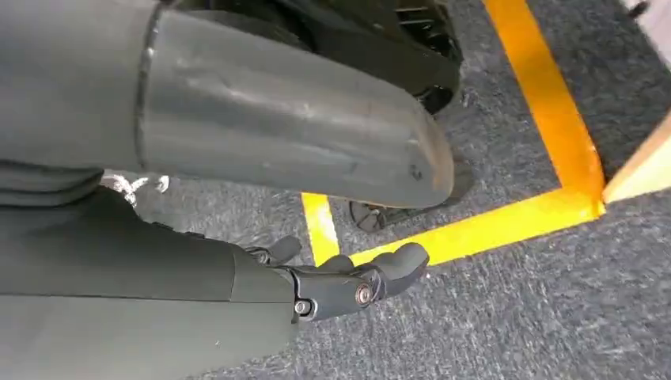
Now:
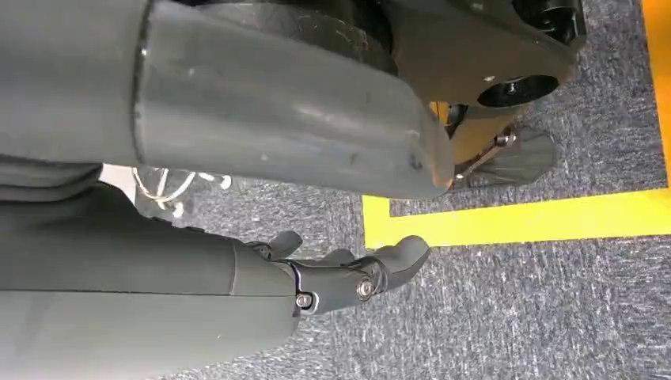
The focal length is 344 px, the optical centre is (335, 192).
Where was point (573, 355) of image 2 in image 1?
[529, 353]
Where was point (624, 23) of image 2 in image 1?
[498, 67]
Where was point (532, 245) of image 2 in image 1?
[472, 257]
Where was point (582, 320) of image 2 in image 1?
[528, 317]
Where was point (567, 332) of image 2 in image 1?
[519, 332]
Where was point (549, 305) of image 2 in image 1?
[498, 310]
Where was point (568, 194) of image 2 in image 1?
[491, 206]
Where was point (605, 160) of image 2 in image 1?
[512, 173]
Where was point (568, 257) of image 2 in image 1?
[503, 262]
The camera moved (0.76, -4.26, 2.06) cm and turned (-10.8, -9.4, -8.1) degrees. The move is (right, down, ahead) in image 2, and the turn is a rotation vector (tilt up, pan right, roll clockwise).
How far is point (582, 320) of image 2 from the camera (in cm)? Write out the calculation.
Same point in image 1: (528, 317)
Lens distortion: small
Without the rotation = (528, 317) rotated by (10.8, 9.4, 8.1) degrees = (579, 288)
Disparity in y = 288 − 320 = -32 px
Pixels from centre = 288 − 192 = 96 px
Depth = (focal length × move down − pixels from centre × move ahead) ÷ disparity = (344 × (-4.26) − 96 × 2.06) ÷ (-32) = (-1465.44 − 197.76) ÷ (-32) = -1663.2 ÷ (-32) = 52.0 cm
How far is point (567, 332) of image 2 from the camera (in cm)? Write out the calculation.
Same point in image 1: (519, 332)
Lens distortion: small
Without the rotation = (519, 332) rotated by (10.8, 9.4, 8.1) degrees = (564, 300)
Disparity in y = 300 − 332 = -32 px
Pixels from centre = 300 − 192 = 108 px
Depth = (focal length × move down − pixels from centre × move ahead) ÷ disparity = (344 × (-4.26) − 108 × 2.06) ÷ (-32) = (-1465.44 − 222.48) ÷ (-32) = -1687.92 ÷ (-32) = 52.7 cm
